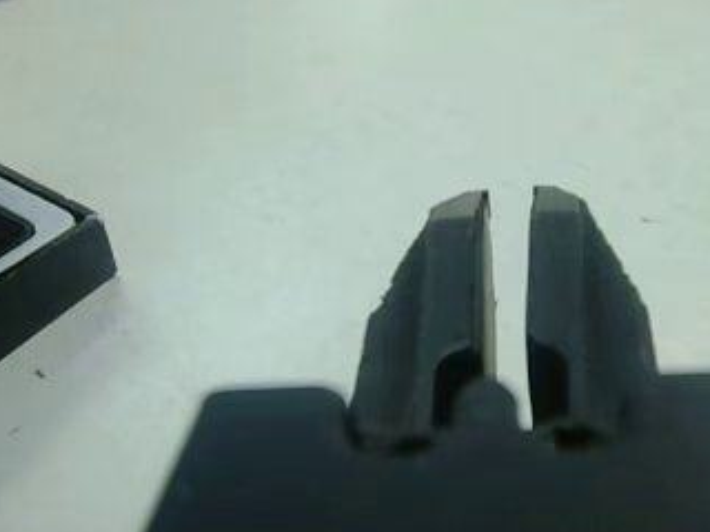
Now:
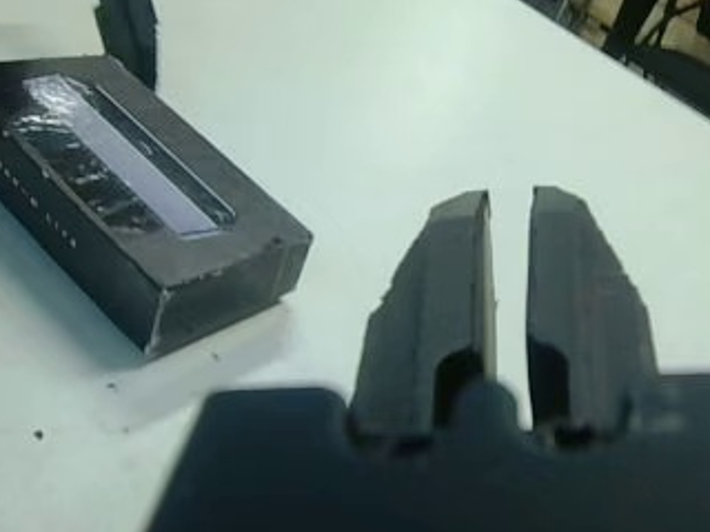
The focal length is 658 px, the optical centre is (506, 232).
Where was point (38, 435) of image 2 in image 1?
out of view
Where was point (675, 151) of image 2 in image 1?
out of view
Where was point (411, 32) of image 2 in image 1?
out of view
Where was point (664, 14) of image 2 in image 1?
out of view
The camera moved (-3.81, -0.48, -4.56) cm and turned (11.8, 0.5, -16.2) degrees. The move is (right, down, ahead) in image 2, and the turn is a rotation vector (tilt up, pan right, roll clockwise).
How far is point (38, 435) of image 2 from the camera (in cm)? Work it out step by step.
Match in image 1: out of view, so can't triangulate
Depth ≈ 15.7 cm
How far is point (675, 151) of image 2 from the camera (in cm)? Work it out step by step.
Match in image 1: out of view, so can't triangulate
Depth ≈ 52.6 cm
